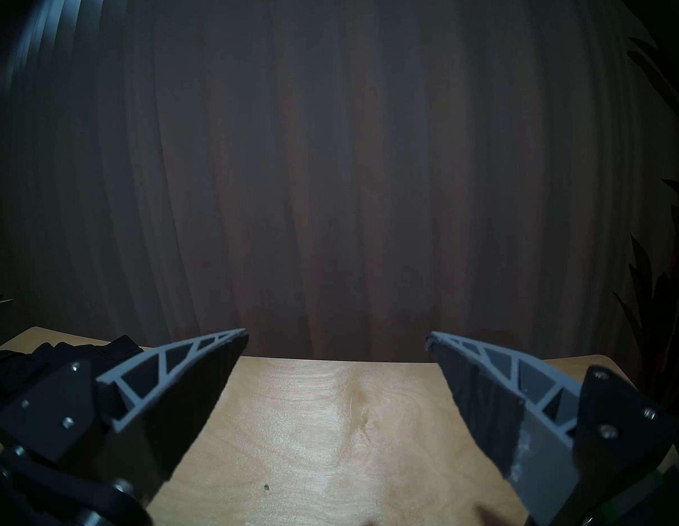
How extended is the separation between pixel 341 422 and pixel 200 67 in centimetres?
109.0

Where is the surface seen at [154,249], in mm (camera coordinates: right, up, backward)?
(-731, 52, -1018)

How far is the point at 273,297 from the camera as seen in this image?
3.286 ft

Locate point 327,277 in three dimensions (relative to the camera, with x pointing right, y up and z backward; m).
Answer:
(-0.040, -0.050, -0.935)

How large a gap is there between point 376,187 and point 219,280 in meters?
0.674

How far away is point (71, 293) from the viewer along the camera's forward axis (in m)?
1.233

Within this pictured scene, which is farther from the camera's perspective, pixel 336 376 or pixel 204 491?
pixel 336 376

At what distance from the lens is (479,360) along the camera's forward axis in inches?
3.12

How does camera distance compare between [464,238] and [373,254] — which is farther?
[373,254]

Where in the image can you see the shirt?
(60, 354)

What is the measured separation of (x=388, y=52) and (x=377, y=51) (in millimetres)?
29

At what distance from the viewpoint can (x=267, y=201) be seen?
2.967 ft

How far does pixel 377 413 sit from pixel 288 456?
0.103 metres

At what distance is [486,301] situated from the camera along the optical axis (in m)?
0.838

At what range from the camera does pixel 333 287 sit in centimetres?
94.2

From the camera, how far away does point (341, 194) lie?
2.761 ft

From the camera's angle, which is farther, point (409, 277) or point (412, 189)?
point (409, 277)

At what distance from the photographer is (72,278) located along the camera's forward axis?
1197 millimetres
